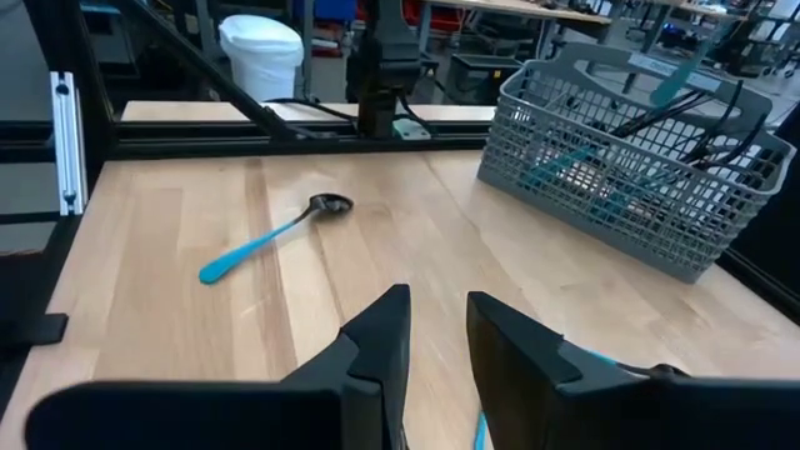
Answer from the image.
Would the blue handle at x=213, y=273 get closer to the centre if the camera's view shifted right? no
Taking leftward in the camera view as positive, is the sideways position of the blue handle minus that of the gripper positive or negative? positive
